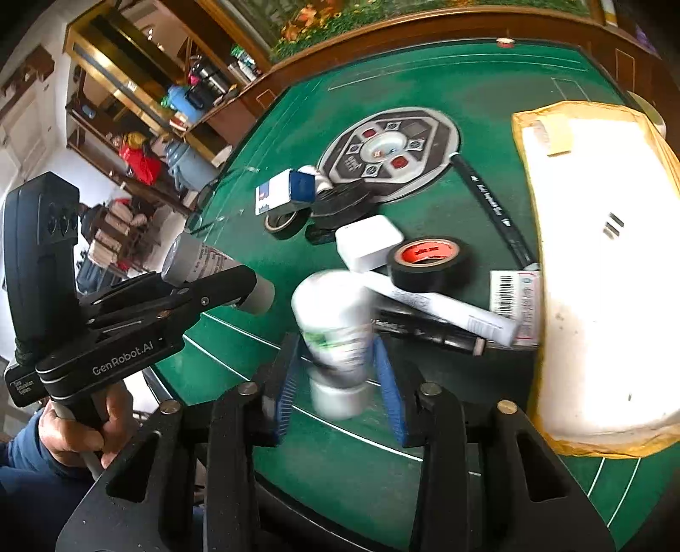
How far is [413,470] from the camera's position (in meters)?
0.143

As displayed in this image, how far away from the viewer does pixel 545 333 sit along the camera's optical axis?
0.113m

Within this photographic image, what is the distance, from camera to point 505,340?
0.127 metres

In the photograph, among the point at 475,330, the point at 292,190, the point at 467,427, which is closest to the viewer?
the point at 467,427

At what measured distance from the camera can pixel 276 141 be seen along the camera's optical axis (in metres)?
0.467

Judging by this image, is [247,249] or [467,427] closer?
[467,427]

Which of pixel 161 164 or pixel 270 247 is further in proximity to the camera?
pixel 161 164

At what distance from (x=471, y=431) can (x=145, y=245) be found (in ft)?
12.591

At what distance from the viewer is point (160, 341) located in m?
0.089

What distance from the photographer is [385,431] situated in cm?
16.7

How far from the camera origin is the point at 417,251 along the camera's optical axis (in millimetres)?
191

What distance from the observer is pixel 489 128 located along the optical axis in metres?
0.233

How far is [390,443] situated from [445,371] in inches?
2.62

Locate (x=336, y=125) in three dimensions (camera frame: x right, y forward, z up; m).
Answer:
(-0.001, 0.382, 0.251)

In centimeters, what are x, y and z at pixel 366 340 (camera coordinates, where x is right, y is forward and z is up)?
(1.3, 11.0, -2.7)

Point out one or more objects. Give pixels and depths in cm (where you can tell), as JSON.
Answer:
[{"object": "yellow padded envelope", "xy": [595, 276]}, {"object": "long white carton", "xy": [446, 308], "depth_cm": 15.2}, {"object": "black pen", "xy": [493, 204], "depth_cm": 18.3}, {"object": "white flat box", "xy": [367, 242], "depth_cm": 20.7}, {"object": "green label", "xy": [335, 327], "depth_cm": 10.6}, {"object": "grey tube", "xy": [199, 261], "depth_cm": 13.8}]

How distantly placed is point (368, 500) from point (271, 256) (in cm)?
27.6

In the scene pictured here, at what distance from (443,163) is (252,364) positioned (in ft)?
0.956
